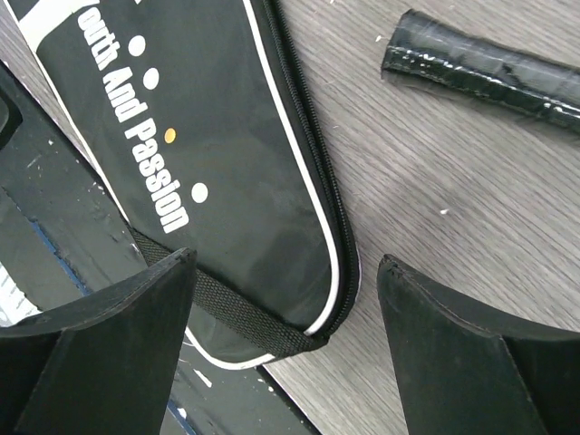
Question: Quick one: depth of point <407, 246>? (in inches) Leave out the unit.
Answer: 6.9

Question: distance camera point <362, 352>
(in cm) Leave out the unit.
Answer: 18.1

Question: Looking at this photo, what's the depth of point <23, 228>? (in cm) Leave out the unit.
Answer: 25.4

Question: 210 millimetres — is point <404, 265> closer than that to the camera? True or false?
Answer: true

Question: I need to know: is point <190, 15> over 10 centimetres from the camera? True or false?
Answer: true

